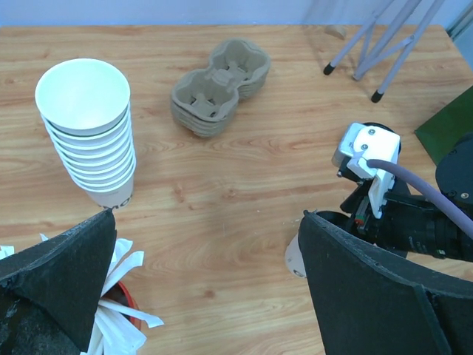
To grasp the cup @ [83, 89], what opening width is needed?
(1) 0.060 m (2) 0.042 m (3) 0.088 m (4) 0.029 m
(3) 0.088 m
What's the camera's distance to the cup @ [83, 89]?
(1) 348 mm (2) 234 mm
(1) 348 mm
